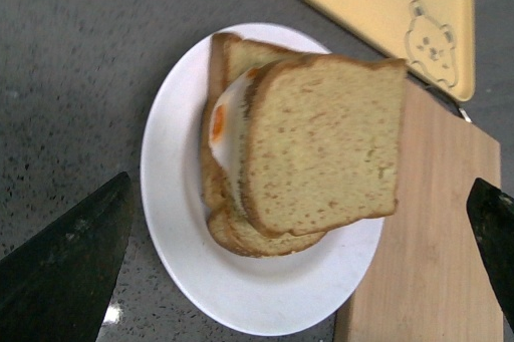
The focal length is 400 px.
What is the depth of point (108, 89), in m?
0.234
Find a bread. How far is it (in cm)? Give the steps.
Location: (323, 113)
Edges: (315, 232), (326, 55)
Span in pixels = √((326 − 315)² + (232 − 55)²) = 177 px
Actual span ≈ 10.6 cm
Depth = focal length × actual span / span in pixels = 400 × 10.6 / 177 = 24.0 cm
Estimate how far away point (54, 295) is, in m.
0.069
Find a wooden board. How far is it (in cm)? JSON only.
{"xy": [424, 297], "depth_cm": 34.9}
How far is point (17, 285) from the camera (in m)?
0.065
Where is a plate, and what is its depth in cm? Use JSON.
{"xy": [278, 296], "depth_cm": 25.0}
